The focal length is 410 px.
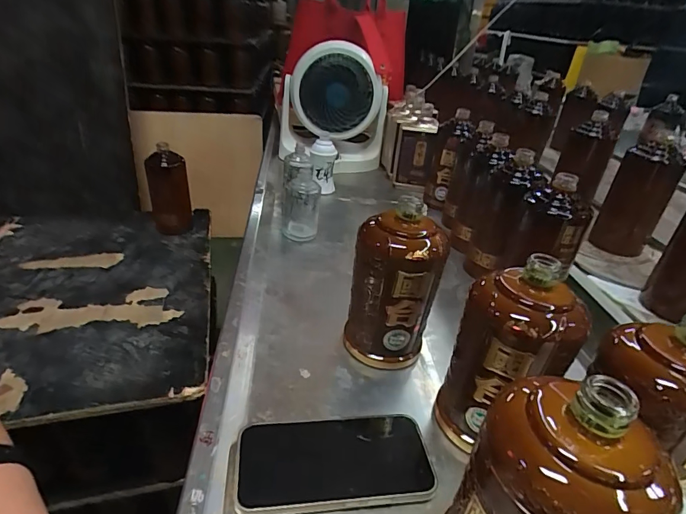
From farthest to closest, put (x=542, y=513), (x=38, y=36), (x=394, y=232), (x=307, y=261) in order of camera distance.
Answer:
1. (x=38, y=36)
2. (x=307, y=261)
3. (x=394, y=232)
4. (x=542, y=513)

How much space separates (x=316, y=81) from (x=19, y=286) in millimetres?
700

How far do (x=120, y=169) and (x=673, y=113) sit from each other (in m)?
1.863

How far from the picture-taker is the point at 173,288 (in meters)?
0.733

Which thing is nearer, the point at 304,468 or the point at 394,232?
the point at 304,468

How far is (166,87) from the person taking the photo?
1.552m

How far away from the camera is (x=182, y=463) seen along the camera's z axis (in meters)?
0.602

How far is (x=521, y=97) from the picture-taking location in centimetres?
96.3

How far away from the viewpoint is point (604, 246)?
709mm

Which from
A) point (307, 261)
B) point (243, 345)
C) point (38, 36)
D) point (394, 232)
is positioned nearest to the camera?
point (394, 232)

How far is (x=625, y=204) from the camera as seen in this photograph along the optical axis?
66.3 cm

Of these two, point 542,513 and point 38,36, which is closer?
point 542,513

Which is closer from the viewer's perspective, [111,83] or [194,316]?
[194,316]

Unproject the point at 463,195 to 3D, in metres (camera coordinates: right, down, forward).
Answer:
(0.214, -0.110, 0.734)

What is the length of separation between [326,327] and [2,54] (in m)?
1.535

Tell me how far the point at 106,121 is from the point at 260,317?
1349 millimetres

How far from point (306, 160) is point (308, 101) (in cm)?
33.0

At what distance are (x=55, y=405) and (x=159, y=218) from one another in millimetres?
472

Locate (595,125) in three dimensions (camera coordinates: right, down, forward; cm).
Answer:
(43.9, -22.9, 71.9)

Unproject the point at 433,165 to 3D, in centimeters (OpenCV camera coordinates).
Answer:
(18.9, -19.1, 86.0)

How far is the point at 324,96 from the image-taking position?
0.913m

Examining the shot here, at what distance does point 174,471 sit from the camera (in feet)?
1.957

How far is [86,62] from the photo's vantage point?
1324mm
